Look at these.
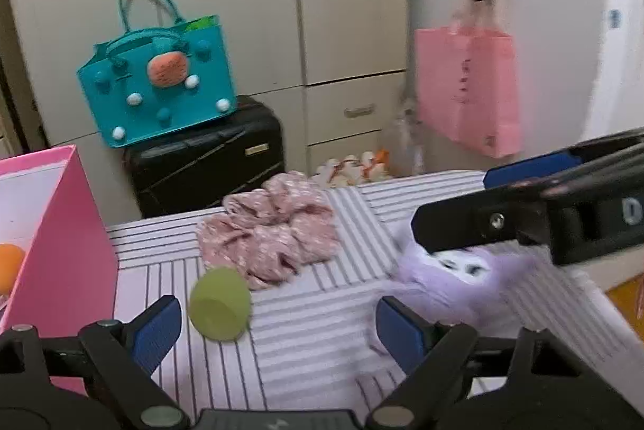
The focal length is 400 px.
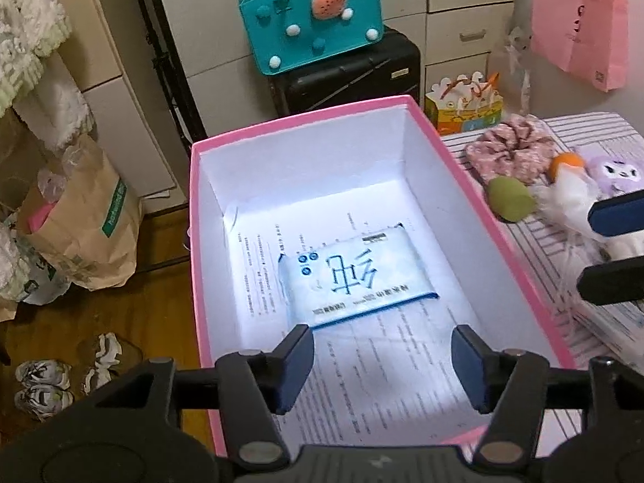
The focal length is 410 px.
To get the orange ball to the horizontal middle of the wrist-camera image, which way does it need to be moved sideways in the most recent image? left
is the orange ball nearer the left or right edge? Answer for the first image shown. left
